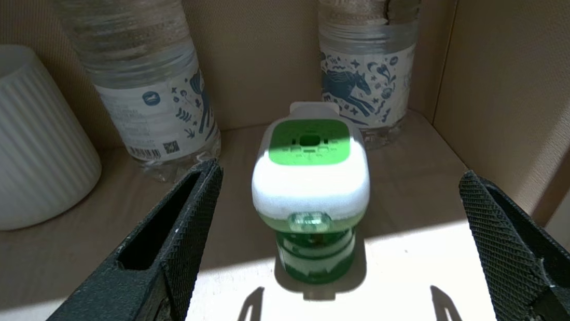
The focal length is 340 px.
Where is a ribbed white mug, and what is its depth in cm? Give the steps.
Location: (39, 156)
Edge pixels: (40, 63), (40, 222)
Size in the image = 222 - 63 = 159 px
Actual size ≈ 10.3 cm
Distance = focal length * actual size / size in the image = 340 * 10.3 / 159 = 22.0 cm
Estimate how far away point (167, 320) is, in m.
0.080
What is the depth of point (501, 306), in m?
0.095
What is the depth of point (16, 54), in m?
0.219
